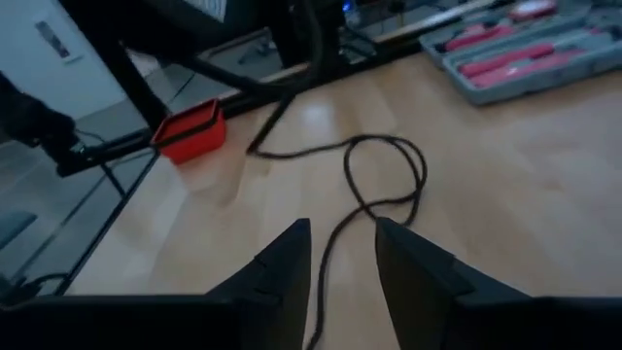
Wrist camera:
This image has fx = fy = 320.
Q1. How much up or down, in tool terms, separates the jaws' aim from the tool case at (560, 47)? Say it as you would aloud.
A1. Three inches up

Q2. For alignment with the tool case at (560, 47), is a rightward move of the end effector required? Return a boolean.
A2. True

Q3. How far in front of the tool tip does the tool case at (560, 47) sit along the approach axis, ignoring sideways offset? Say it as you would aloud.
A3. Twelve inches

